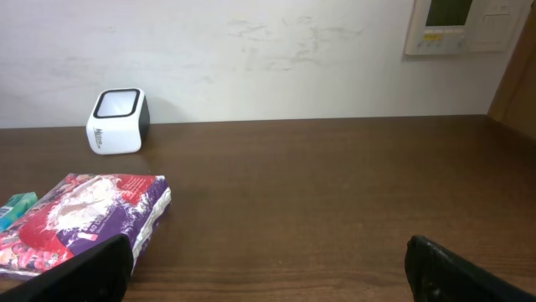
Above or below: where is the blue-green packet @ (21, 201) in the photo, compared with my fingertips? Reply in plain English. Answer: The blue-green packet @ (21, 201) appears above the fingertips in the photo.
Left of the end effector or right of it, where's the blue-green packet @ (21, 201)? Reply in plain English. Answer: With respect to the fingers, the blue-green packet @ (21, 201) is located on the left.
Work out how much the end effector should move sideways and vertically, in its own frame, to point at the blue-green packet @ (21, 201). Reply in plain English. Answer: To center the blue-green packet @ (21, 201) on the tool axis, the gripper moves 27.5 centimetres to the left and 10.7 centimetres down.
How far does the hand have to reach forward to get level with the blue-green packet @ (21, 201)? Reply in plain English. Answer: The forward offset of the blue-green packet @ (21, 201) from the gripper's fingertips along the tool axis is 17.7 centimetres.
